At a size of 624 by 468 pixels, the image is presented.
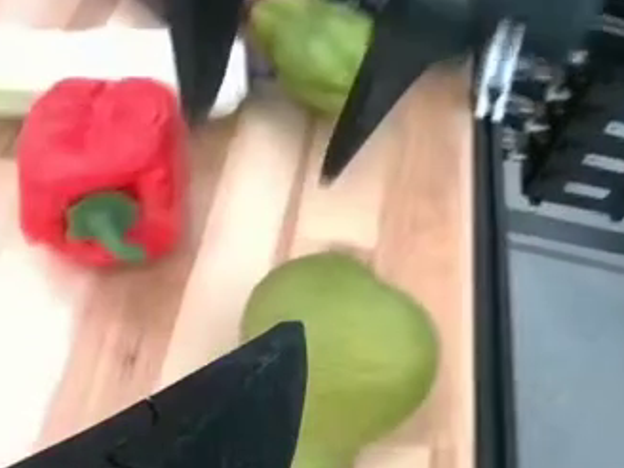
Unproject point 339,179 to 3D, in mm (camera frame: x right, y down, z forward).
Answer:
(17, -31, 354)

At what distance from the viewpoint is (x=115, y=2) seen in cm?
41.2

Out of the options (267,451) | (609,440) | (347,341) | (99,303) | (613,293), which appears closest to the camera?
(267,451)

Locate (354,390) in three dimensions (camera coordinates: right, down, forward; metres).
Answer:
(0.016, 0.058, 0.227)

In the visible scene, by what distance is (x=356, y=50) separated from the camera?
1.105ft

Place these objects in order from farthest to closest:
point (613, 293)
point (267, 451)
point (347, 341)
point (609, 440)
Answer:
point (613, 293)
point (609, 440)
point (347, 341)
point (267, 451)

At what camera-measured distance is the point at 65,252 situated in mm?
288

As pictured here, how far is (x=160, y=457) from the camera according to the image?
65mm

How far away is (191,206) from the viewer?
0.332m

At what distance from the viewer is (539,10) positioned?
0.531 ft

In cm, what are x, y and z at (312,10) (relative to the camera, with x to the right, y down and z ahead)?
(0.2, -12.4, 34.8)

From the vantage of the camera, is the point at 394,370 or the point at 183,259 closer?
the point at 394,370

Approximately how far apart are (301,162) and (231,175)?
4.0cm

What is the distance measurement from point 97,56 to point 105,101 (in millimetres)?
57

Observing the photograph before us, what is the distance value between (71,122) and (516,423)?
0.775 ft

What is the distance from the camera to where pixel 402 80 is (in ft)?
0.646

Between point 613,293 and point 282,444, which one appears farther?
point 613,293

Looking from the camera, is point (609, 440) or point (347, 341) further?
point (609, 440)

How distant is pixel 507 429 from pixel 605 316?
1.233 metres

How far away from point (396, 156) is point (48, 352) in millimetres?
207

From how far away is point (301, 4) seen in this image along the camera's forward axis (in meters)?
0.348

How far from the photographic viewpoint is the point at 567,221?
4.917 feet

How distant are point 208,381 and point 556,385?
51.37 inches
